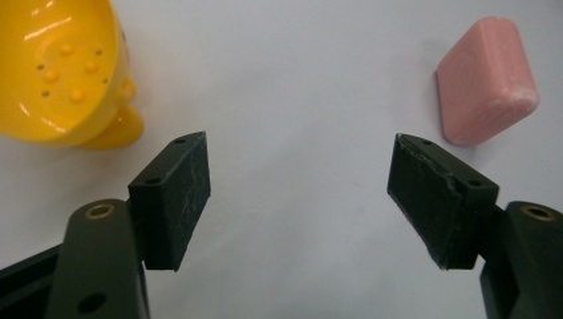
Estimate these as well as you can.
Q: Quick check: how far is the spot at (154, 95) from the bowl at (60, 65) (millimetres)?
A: Estimated: 53 mm.
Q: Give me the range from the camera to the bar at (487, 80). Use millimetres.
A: The depth is 176 mm.
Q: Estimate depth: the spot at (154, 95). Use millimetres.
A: The depth is 196 mm.
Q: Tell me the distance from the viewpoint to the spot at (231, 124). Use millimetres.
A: I'd say 194 mm.
